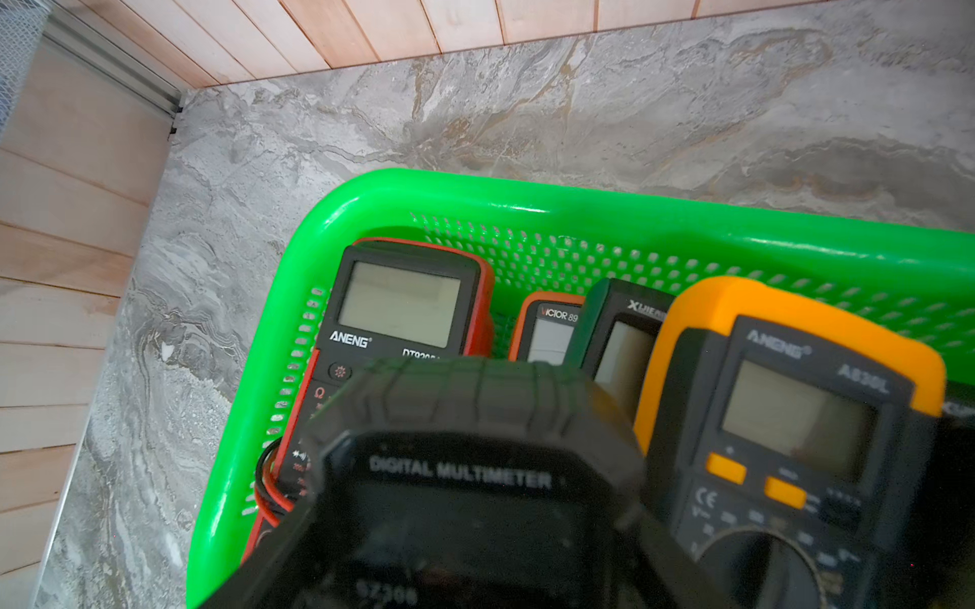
(1) How far away along the pointing direction is the dark multimeter at (550, 309) from the gripper fingertips? Use centimeters.
Solution: 9.9
(2) left or right of the gripper, the dark multimeter at (550, 309)?
Solution: right
(3) If the gripper were to line up with the bright green basket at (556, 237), would it shift left or right?
Solution: right
(4) wrist cam says up or down from the tool axis for the bright green basket?
Solution: up
